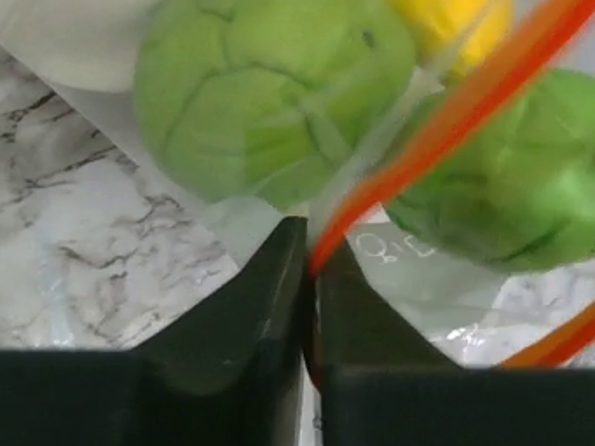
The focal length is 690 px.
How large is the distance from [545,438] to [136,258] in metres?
0.264

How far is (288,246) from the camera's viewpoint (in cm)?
12.7

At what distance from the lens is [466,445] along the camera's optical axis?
0.032m

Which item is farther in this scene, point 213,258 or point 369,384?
point 213,258

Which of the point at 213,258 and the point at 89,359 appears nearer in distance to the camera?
the point at 89,359

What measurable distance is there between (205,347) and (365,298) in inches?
1.06

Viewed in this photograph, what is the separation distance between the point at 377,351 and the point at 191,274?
8.91 inches

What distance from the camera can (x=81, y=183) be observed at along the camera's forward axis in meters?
0.270

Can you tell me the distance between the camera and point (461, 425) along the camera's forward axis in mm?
32

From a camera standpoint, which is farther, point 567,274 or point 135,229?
point 567,274

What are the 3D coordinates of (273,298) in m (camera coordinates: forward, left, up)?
(0.101, 0.003, -0.011)

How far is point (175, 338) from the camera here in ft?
0.286

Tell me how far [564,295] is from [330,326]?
455mm

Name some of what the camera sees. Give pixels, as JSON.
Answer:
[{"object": "zipper", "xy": [543, 30]}]

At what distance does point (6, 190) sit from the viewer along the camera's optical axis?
0.827 feet

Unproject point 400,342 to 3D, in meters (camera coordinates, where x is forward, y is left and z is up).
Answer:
(0.085, -0.013, -0.015)

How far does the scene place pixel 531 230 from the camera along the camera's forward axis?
6.03 inches

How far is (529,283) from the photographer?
471mm
